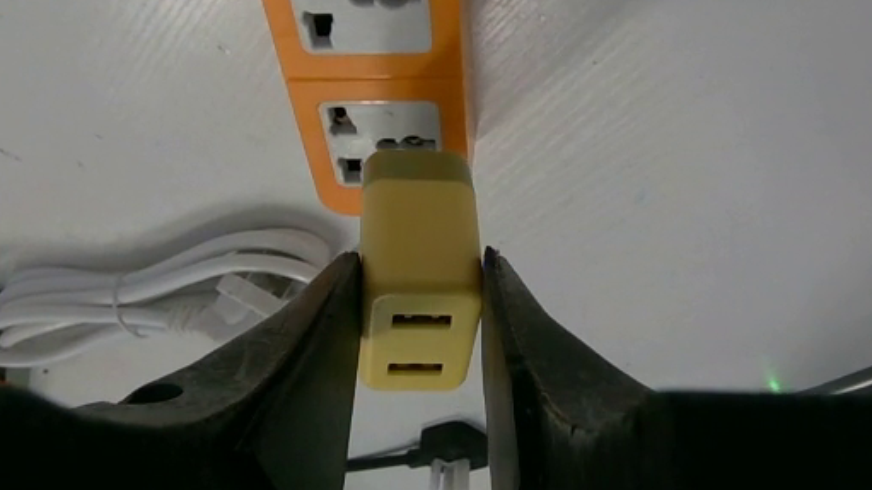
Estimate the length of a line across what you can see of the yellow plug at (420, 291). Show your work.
Real size ≈ 5.7 cm
Endpoints: (420, 390), (422, 151)
Size in the image = √((422 − 420)² + (390 − 151)²) = 239 px
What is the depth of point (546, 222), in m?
0.261
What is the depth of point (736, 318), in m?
0.300
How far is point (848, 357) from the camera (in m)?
0.319
